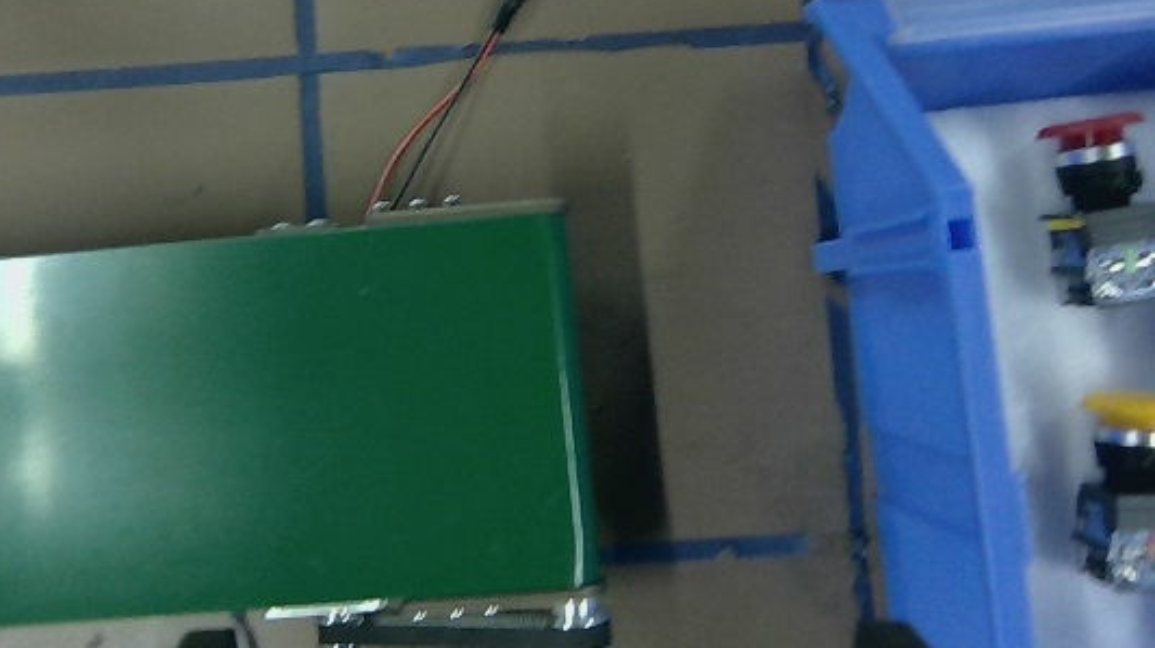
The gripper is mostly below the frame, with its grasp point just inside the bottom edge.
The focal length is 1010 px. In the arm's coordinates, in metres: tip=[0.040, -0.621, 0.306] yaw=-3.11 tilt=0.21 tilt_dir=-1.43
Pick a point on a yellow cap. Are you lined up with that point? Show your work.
Yellow cap: at (1119, 408)
Spot straight below the gripper: (514, 489)
Offset right in the image ≈ 0.243 m
Offset up in the image ≈ 0.027 m
Image right, in the arm's axes = (cos(yaw), sin(yaw)) = (cos(-3.11), sin(-3.11)) = (-1.000, -0.032)
Image up, in the arm's axes = (-sin(yaw), cos(yaw)) = (0.032, -1.000)
Move = offset right * image right + offset up * image up = 0.243 * (-1.000, -0.032) + 0.027 * (0.032, -1.000) = (-0.242, -0.035) m
New position = tip + move = (0.040, -0.621) + (-0.242, -0.035) = (-0.202, -0.656) m
Length of the move = sqrt((-0.242)^2 + (-0.035)^2) = 0.245 m
Lined up (within 0.02 m)? 0.245 >= 0.02, so no
